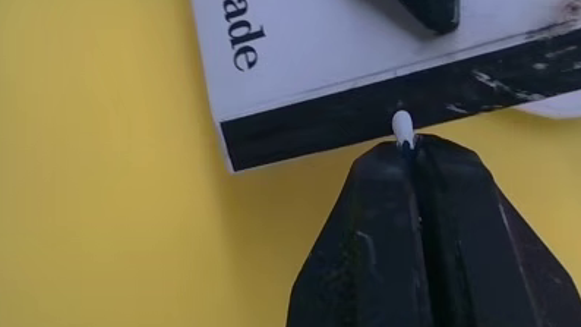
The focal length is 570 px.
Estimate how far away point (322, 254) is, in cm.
7.1
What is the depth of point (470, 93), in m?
0.11
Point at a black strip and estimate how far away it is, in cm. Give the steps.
Position in the image: (436, 97)
Endpoints: (428, 69), (442, 123)
Size in pixels = √((442 - 428)² + (123 - 69)²) = 56 px
Physical size ≈ 1.1 cm
Distance from the camera = focal length · physical size / size in pixels = 570 · 1.1 / 56 = 11.2 cm
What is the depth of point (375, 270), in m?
0.07
